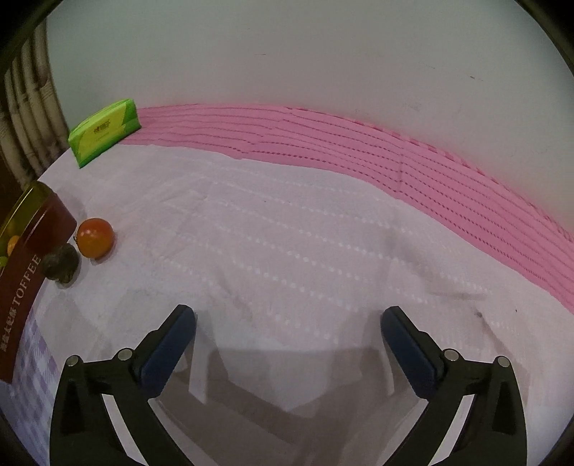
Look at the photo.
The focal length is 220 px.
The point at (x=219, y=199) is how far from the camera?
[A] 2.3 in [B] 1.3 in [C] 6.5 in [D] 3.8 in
C
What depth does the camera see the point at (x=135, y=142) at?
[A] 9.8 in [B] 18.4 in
A
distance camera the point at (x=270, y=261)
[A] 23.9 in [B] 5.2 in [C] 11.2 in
B
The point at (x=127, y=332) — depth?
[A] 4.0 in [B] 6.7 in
A
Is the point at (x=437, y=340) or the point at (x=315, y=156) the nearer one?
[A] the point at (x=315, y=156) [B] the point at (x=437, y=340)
B
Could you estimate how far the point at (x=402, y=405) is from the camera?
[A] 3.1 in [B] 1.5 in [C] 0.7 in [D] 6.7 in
A
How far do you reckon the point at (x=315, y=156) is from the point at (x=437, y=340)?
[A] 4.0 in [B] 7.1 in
B
